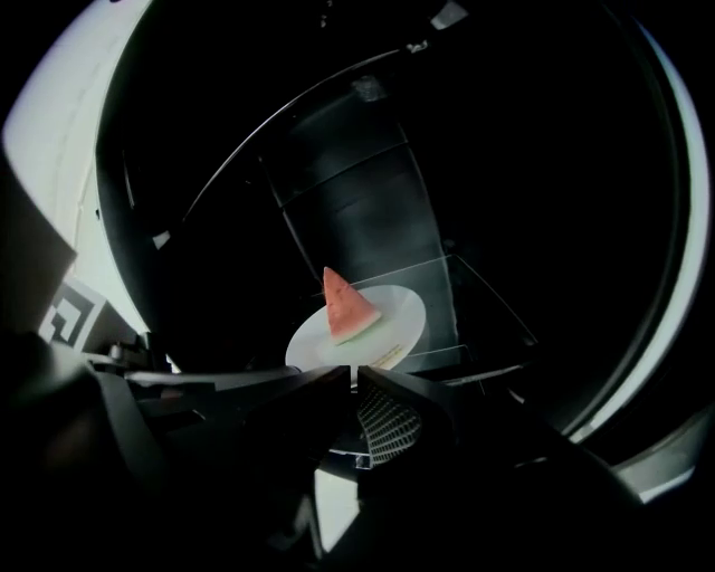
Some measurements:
Please report the distance between the lens and the spot at (x=435, y=250). In mm, please.
Approximately 309mm.

Is it the case that the spot at (x=418, y=258) is closer to the camera than the spot at (x=399, y=432)?
Nope.

What's the depth of the spot at (x=396, y=227) in this frame? In mm, please.
Approximately 308mm.

How much distance separates the camera from the spot at (x=332, y=196)? In mm, please.
Approximately 305mm.

